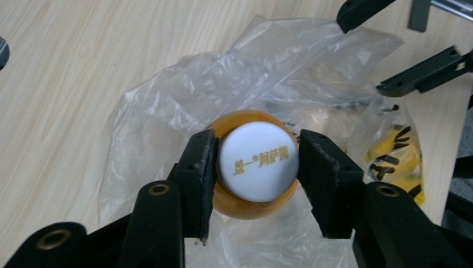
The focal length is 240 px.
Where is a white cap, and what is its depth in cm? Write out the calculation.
Pixel: (258, 160)
Endpoints: (258, 122), (258, 201)
Size in pixels = 201 - 122 = 79 px
Physical size: about 2.9 cm
Distance = focal length * physical size / size in pixels = 240 * 2.9 / 79 = 8.8 cm
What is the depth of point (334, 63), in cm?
23.1
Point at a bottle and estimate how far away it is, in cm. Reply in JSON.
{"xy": [257, 183], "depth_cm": 8.7}
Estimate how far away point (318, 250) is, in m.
0.192
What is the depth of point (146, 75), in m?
0.259
